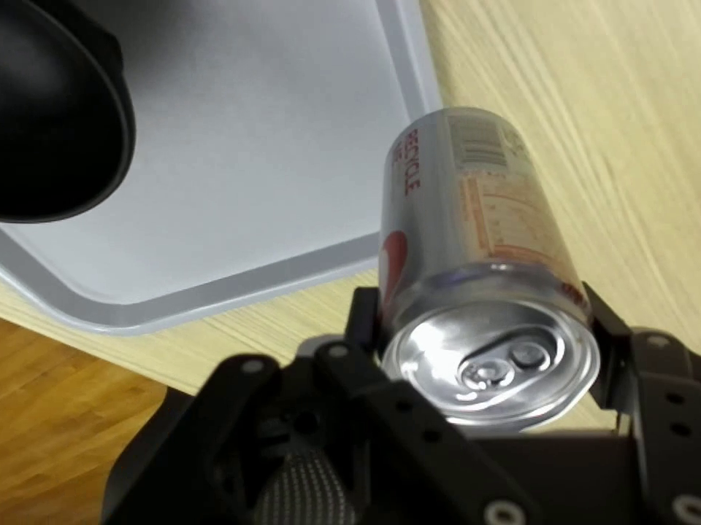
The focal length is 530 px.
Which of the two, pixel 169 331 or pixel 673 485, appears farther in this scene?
pixel 169 331

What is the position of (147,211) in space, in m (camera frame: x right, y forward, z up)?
(-0.130, 0.347, 0.033)

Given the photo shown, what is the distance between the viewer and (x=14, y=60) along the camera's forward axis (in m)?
0.254

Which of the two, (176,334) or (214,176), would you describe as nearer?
(214,176)

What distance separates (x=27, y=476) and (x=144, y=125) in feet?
7.850

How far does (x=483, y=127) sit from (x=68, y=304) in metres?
0.334

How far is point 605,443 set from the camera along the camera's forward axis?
9.1 cm

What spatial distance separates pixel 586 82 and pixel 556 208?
0.320 ft

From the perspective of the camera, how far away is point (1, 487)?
2.233 meters

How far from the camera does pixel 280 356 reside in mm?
480

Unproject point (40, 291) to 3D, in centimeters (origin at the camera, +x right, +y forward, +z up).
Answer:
(-21.2, 37.5, -2.0)

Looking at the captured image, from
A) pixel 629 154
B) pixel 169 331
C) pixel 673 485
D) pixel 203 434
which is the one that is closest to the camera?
pixel 673 485

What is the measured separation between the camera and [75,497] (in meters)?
2.355

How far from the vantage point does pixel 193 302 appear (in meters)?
0.399

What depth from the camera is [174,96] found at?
291 mm

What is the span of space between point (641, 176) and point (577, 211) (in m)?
0.047

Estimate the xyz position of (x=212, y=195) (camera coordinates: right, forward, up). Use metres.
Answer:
(-0.087, 0.341, 0.042)

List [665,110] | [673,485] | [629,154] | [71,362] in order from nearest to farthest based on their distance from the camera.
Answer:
[673,485] → [665,110] → [629,154] → [71,362]

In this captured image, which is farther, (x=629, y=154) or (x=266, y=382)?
(x=629, y=154)

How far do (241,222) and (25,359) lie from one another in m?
1.588

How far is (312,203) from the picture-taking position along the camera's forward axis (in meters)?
0.352

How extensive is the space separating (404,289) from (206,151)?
21.7 cm

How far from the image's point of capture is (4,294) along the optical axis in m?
0.395
